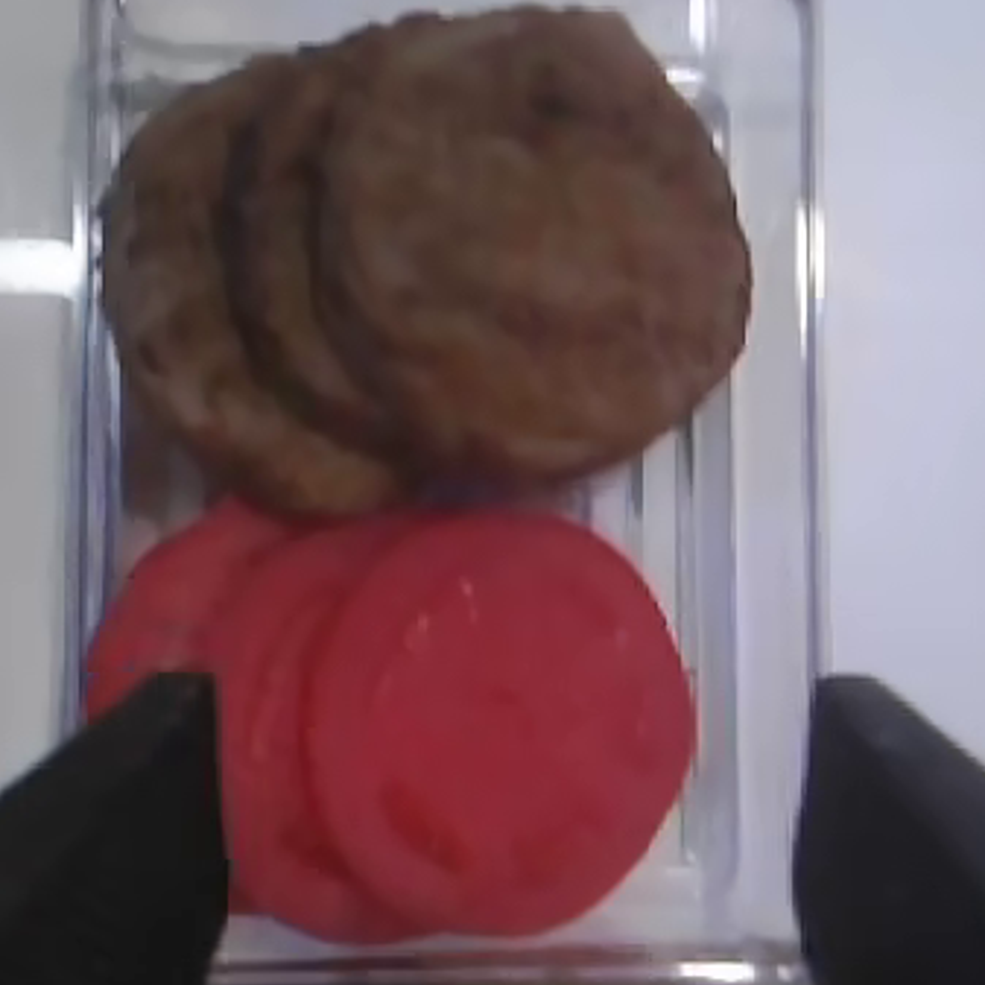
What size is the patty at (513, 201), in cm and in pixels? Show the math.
Actual size ≈ 8.3 cm
Edges: (463, 18), (587, 472)
Size in the image = √((587 − 463)² + (472 − 18)²) = 471 px
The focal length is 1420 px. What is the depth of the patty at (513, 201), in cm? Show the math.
Depth = focal length × actual size ÷ size in the image = 1420 × 8.3 ÷ 471 = 25.0 cm
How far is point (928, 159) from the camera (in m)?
0.314
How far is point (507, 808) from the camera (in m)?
0.267
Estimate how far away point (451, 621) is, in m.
0.267
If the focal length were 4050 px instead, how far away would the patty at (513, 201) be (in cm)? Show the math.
Depth = focal length × actual size ÷ size in the image = 4050 × 8.3 ÷ 471 = 71.4 cm
